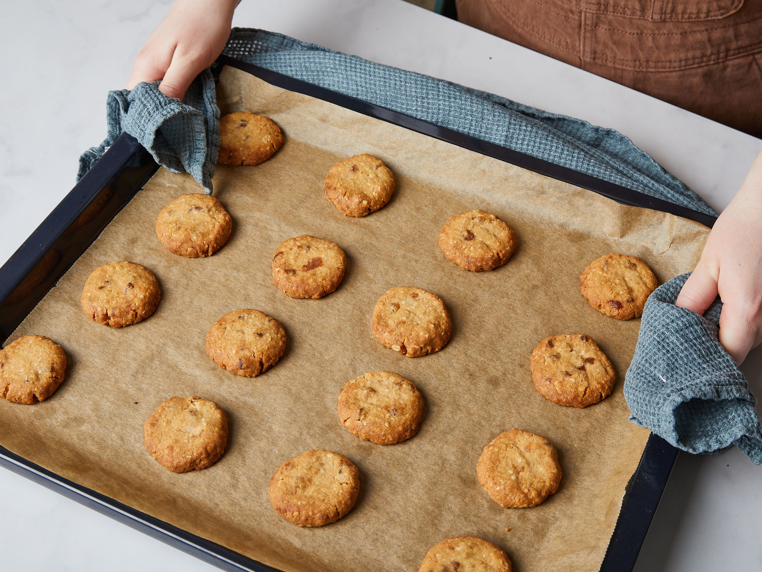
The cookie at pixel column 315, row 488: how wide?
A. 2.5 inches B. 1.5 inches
A
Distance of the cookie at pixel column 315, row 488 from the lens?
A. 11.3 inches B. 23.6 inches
B
